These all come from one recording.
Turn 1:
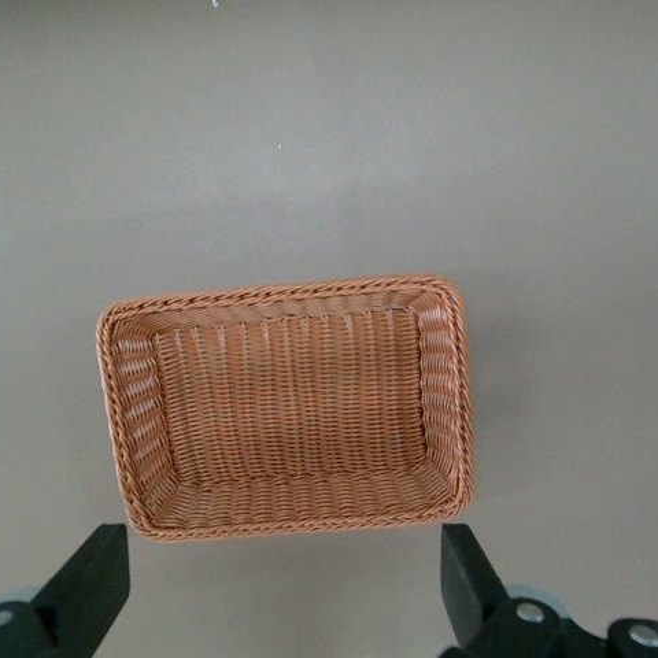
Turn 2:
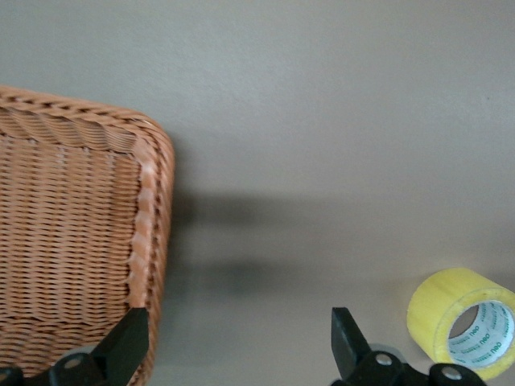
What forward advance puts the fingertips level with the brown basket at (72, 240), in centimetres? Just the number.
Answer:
12.6
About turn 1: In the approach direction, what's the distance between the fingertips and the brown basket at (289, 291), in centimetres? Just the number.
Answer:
33.3
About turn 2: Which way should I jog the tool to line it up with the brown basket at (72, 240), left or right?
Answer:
left
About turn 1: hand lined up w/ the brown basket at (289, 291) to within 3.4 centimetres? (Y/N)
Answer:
N
